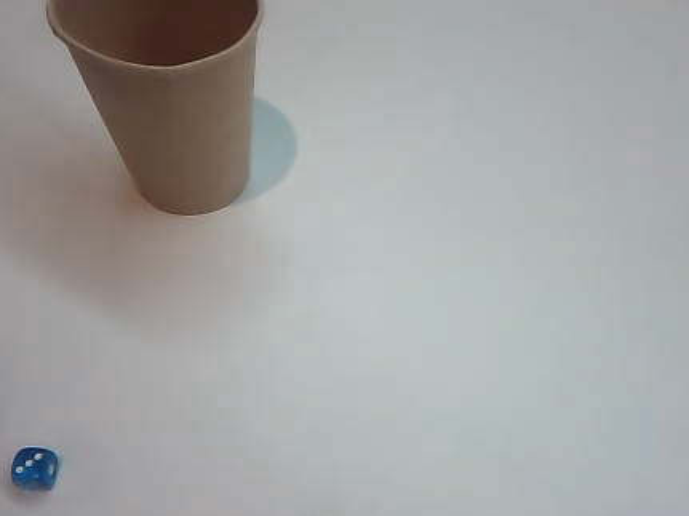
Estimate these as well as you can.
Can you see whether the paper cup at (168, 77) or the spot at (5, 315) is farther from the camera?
The spot at (5, 315) is further.
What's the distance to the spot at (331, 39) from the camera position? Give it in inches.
The camera is 15.9 inches from the spot at (331, 39).
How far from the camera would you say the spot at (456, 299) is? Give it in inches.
Roughly 12.2 inches from the viewpoint.
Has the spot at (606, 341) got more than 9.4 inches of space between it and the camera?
yes
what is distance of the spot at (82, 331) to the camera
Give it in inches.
Estimated at 11.6 inches.
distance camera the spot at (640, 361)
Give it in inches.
Depth: 11.7 inches.
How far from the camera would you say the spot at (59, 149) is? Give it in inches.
Somewhere near 13.8 inches.
